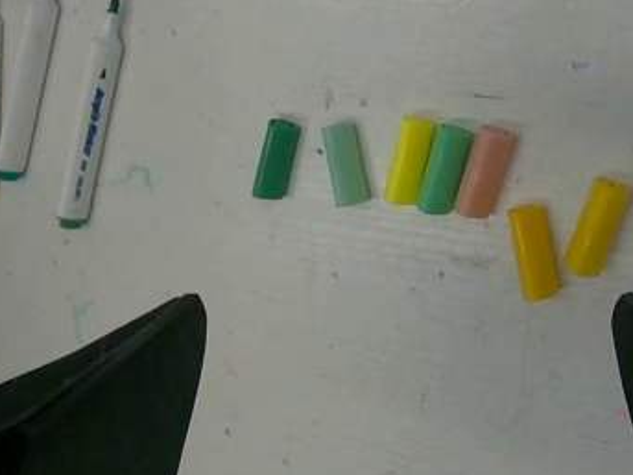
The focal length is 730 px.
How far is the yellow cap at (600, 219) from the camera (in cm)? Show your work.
Actual size: about 3.1 cm
Endpoints: (579, 273), (615, 182)
Apparent size = sqrt((615 - 579)^2 + (273 - 182)^2) = 98 px
Distance from the camera = focal length * actual size / apparent size = 730 * 3.1 / 98 = 23.1 cm
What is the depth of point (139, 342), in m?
0.111
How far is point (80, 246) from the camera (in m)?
0.350
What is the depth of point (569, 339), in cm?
24.7
